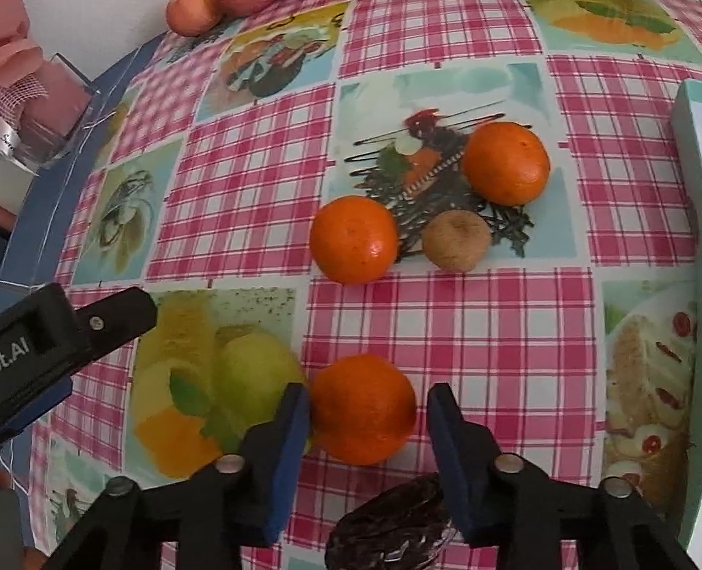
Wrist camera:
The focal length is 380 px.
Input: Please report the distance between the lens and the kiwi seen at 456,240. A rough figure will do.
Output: The kiwi seen at 456,240 sits about 5 inches away.
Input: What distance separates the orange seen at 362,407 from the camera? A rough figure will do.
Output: Roughly 4 inches.
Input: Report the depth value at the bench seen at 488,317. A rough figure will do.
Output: Somewhere near 5 inches.
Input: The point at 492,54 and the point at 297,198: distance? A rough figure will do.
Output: Around 5 inches.
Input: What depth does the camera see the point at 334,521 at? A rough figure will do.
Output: About 5 inches from the camera.
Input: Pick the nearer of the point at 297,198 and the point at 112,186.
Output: The point at 297,198 is closest.
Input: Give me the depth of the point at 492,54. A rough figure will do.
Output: Looks like 7 inches.
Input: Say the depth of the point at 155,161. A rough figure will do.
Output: About 10 inches from the camera.
